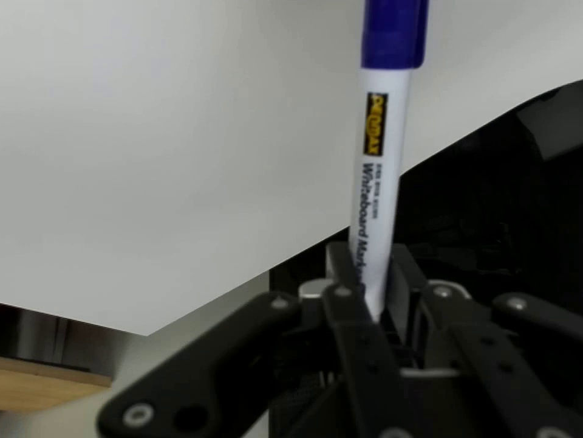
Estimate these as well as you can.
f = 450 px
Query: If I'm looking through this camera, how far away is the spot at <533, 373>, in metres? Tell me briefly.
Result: From where the picture was taken, the spot at <533, 373> is about 0.087 m away.
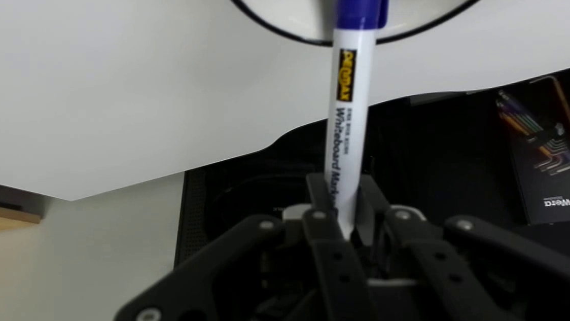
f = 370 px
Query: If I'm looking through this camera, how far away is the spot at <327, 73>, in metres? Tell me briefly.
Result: From where the picture was taken, the spot at <327, 73> is about 0.320 m away.
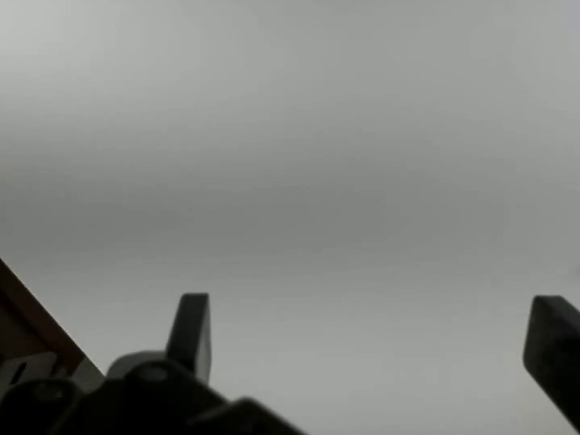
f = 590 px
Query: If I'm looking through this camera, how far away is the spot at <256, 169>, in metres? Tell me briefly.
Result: From where the picture was taken, the spot at <256, 169> is about 0.546 m away.
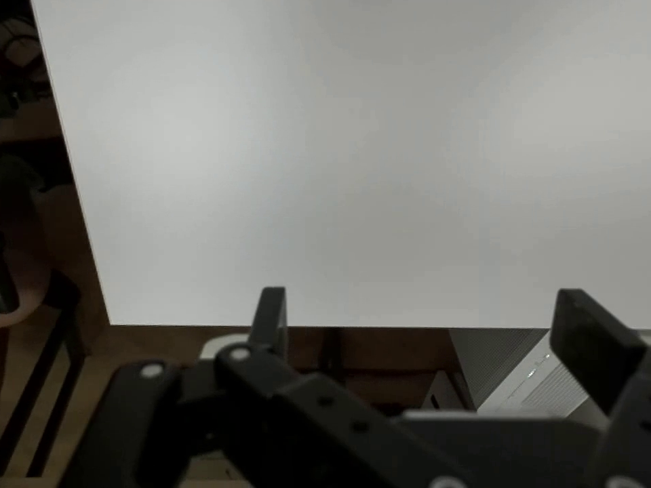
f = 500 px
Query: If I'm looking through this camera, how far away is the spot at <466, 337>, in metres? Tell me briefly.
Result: From where the picture was taken, the spot at <466, 337> is about 1.283 m away.
